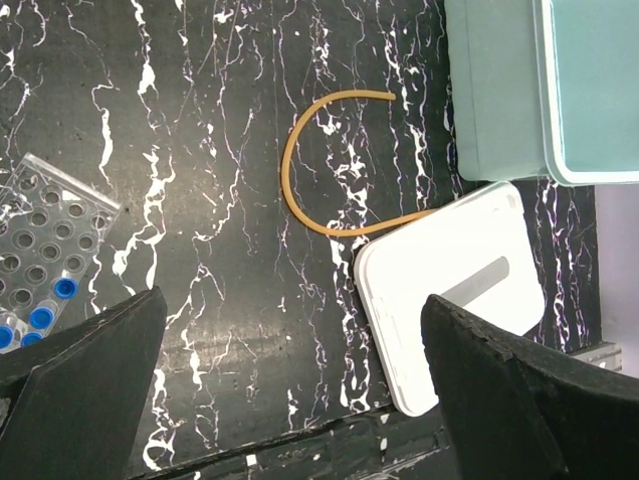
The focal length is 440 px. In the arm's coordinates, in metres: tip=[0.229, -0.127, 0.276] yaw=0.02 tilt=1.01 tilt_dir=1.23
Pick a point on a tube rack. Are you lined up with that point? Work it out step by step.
Tube rack: pixel (19, 242)
Spot straight below the gripper: (144, 275)
Gap right in the picture ≈ -0.092 m
Gap up in the picture ≈ 0.027 m
Picture right, in the arm's axes = (cos(yaw), sin(yaw)) = (cos(0.02), sin(0.02)) = (1.000, 0.020)
Picture up, in the arm's axes = (-sin(yaw), cos(yaw)) = (-0.020, 1.000)
Move = gap right · picture right + gap up · picture up = -0.092 · (1.000, 0.020) + 0.027 · (-0.020, 1.000) = (-0.093, 0.025) m
Target = tip + move = (0.229, -0.127) + (-0.093, 0.025) = (0.136, -0.102) m
Distance to move = √((-0.093)² + 0.025²) = 0.096 m
Lined up (within 0.02 m)? 0.096 ≥ 0.02, so no
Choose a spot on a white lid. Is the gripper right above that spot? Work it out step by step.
White lid: pixel (430, 260)
Spot straight below the gripper: (144, 275)
Gap right in the picture ≈ 0.323 m
Gap up in the picture ≈ 0.016 m
Picture right, in the arm's axes = (cos(yaw), sin(yaw)) = (cos(0.02), sin(0.02)) = (1.000, 0.020)
Picture up, in the arm's axes = (-sin(yaw), cos(yaw)) = (-0.020, 1.000)
Move = gap right · picture right + gap up · picture up = 0.323 · (1.000, 0.020) + 0.016 · (-0.020, 1.000) = (0.323, 0.022) m
Target = tip + move = (0.229, -0.127) + (0.323, 0.022) = (0.552, -0.105) m
Distance to move = √(0.323² + 0.022²) = 0.324 m
Lined up (within 0.02 m)? 0.324 ≥ 0.02, so no
